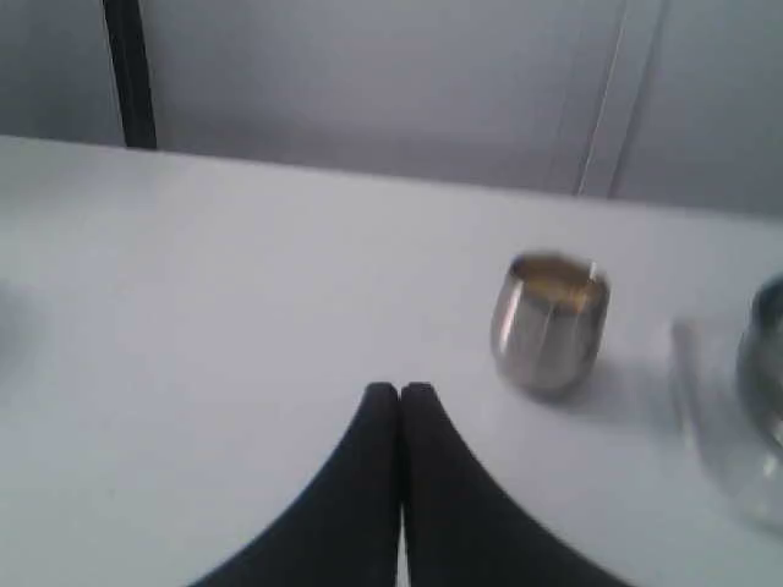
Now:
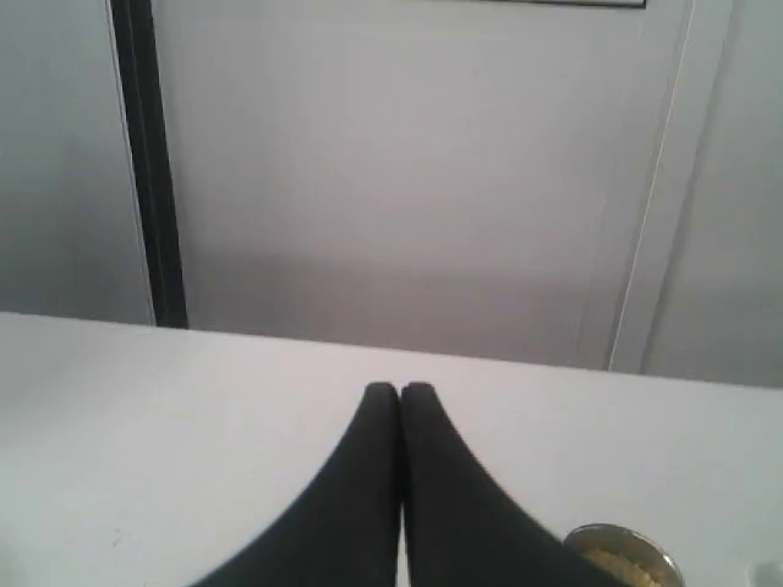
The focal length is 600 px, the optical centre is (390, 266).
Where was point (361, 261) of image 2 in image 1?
[335, 126]
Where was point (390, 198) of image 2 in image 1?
[365, 60]
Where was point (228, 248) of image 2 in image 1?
[202, 111]
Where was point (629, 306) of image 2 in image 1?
[589, 175]
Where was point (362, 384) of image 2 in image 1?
[340, 195]
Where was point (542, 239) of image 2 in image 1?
[511, 105]
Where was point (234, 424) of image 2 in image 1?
[221, 219]
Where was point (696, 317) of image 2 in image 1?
[650, 186]
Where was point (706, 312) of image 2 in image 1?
[659, 181]
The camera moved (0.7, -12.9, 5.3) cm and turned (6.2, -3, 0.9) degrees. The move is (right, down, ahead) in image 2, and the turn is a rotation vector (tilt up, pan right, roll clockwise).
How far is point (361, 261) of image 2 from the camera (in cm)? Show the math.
Same point in image 1: (335, 126)
Lens distortion: small
With the camera's turn undone = (335, 126) rotated by (-6.2, 3, -0.9) degrees = (366, 194)
Shift in y = 194 - 261 = -67 px
Pixels from centre = 194 - 266 = -72 px
Depth = (focal length * move down - pixels from centre * move ahead) / shift = (600 * (-12.9) - (-72) * 5.3) / (-67) = (-7740 - (-381.6)) / (-67) = -7358.4 / (-67) = 109.8 cm
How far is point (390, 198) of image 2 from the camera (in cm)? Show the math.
Same point in image 1: (365, 60)
Lens distortion: small
With the camera's turn undone = (365, 60) rotated by (-6.2, 3, -0.9) degrees = (394, 131)
Shift in y = 131 - 198 = -67 px
Pixels from centre = 131 - 266 = -135 px
Depth = (focal length * move down - pixels from centre * move ahead) / shift = (600 * (-12.9) - (-135) * 5.3) / (-67) = (-7740 - (-715.5)) / (-67) = -7024.5 / (-67) = 104.8 cm
